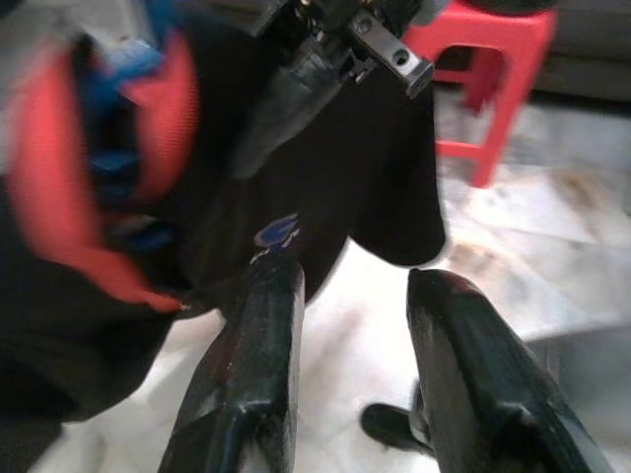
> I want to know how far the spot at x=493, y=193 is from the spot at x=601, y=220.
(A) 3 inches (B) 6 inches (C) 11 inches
(C) 11 inches
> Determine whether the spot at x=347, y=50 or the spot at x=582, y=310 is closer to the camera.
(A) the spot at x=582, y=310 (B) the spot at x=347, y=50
(B) the spot at x=347, y=50
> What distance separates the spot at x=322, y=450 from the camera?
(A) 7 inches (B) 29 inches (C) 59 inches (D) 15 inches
(B) 29 inches
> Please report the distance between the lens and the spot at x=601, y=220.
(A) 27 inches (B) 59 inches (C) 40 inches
(C) 40 inches
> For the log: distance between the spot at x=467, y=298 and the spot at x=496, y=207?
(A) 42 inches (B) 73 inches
(A) 42 inches
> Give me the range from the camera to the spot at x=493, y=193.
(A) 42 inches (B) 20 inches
(A) 42 inches
